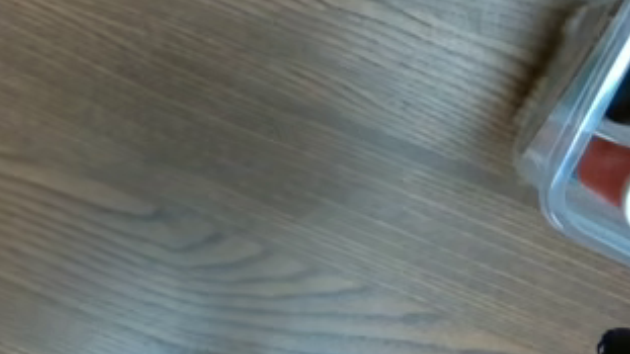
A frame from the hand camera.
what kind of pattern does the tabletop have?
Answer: wood grain
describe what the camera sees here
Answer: A brownish-grey wood-grain surface with part of a clear plastic container at the right edge holding something red and something dark, plus a small black object in the bottom right corner.
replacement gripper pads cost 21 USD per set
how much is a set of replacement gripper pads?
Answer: 21 USD
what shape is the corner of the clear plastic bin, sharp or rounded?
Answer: rounded
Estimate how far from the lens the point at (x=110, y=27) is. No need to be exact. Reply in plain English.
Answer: Maybe 38 centimeters.
